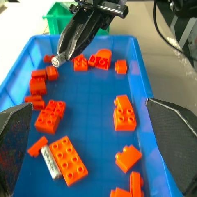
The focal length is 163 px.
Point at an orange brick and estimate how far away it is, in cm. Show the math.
Pixel: (69, 158)
Edge pixels: (56, 140), (78, 180)
Apparent size = sqrt((78 - 56)^2 + (180 - 140)^2) = 46 px
Actual size ≈ 6.2 cm
Depth = focal length * actual size / apparent size = 163 * 6.2 / 46 = 22.0 cm
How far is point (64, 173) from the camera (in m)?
0.21
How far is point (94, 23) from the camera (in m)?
0.21
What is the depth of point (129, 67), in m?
0.33
